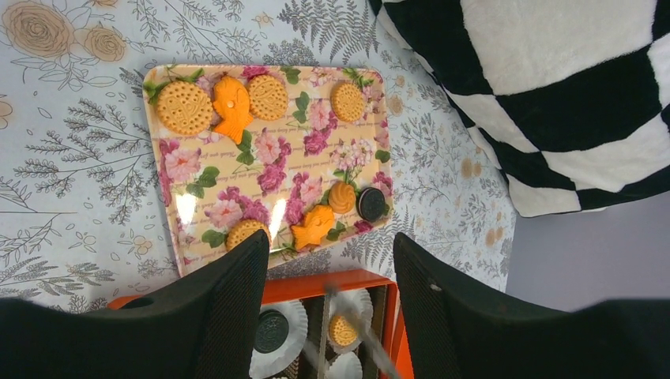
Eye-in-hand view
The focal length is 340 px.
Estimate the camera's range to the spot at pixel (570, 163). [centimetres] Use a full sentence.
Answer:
Relative to the camera, the spot at pixel (570, 163) sits at a depth of 52.2 cm.
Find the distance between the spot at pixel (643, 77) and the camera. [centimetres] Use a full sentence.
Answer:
The spot at pixel (643, 77) has a depth from the camera of 38.9 cm.
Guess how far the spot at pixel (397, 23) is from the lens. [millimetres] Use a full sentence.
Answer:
The camera is separated from the spot at pixel (397, 23) by 447 mm.
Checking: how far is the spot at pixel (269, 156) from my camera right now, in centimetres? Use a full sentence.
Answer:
From where the picture was taken, the spot at pixel (269, 156) is about 37.5 cm away.
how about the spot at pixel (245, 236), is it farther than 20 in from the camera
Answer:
Nope.
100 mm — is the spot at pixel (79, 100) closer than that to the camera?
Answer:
Nope.
